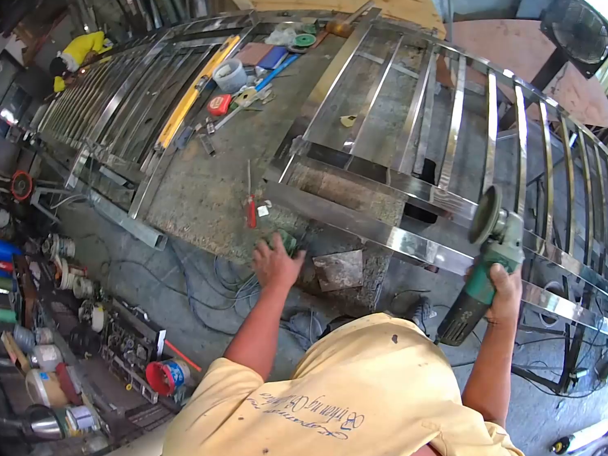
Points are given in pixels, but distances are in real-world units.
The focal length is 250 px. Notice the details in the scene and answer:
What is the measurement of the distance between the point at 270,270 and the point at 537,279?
1471mm

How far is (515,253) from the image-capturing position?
280 mm

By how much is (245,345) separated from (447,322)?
0.36 meters

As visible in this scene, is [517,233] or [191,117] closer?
[517,233]

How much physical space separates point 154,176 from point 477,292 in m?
0.96

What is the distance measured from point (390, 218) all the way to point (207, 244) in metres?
0.51

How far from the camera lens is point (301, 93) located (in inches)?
29.11

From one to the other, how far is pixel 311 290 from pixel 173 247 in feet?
3.80

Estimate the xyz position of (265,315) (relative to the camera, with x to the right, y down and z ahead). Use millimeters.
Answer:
(-74, 165, 450)

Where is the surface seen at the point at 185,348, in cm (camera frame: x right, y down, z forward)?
(-69.6, 70.0, 122.5)

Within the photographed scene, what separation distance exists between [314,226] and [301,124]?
0.27 metres

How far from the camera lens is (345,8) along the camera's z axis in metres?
1.19

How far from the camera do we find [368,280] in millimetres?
593

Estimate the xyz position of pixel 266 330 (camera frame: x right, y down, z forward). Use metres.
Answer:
(-0.071, 0.189, 0.435)

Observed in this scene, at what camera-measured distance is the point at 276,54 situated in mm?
778

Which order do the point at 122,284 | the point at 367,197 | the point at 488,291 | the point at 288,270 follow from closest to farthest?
the point at 488,291
the point at 288,270
the point at 367,197
the point at 122,284

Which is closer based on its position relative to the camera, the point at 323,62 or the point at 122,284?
the point at 323,62

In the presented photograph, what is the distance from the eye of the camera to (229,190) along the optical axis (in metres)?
0.71

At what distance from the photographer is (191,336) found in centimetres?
126.0

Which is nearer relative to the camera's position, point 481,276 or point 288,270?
point 481,276

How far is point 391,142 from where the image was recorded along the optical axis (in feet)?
2.13

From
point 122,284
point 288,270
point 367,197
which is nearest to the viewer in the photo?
point 288,270

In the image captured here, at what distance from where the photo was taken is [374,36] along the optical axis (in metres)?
0.79
